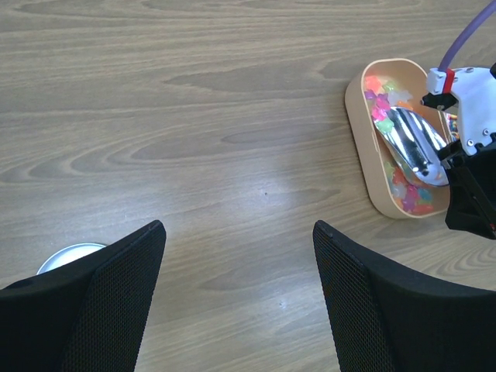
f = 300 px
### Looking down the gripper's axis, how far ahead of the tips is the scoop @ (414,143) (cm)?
18.1 cm

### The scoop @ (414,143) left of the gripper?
Nope

